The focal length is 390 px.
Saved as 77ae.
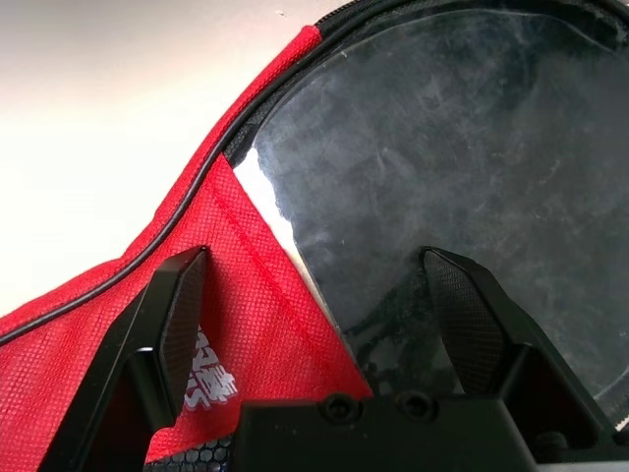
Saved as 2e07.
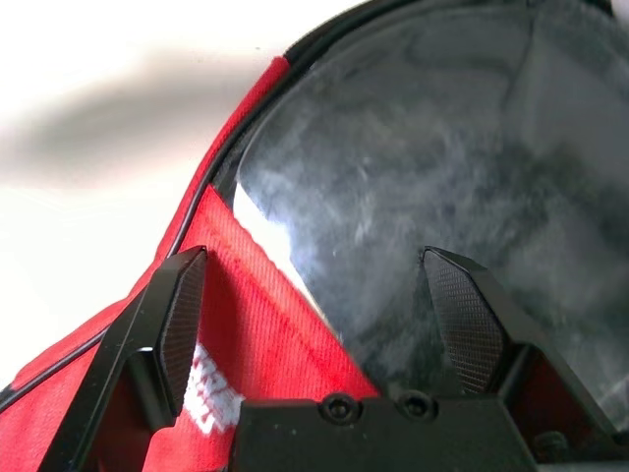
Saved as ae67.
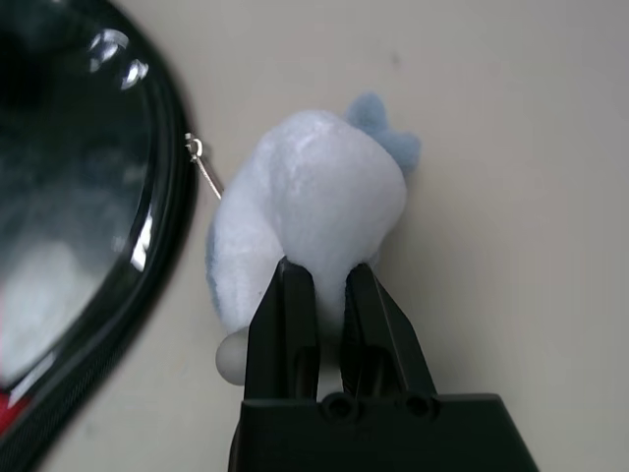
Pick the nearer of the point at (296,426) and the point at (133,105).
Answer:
The point at (296,426).
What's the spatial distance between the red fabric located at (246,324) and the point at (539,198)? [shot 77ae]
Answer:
0.119m.
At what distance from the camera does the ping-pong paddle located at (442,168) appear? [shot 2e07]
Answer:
0.134m.
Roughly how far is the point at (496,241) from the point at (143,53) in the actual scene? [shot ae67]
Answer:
0.200m.
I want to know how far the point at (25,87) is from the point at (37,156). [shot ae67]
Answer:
0.034m.
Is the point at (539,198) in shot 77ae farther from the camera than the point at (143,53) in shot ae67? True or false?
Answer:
False.
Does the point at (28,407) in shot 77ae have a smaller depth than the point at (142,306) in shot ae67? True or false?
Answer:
True.
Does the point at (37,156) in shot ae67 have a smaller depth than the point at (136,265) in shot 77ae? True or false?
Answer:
False.
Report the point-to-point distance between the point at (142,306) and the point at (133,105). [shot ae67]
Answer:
0.095m.
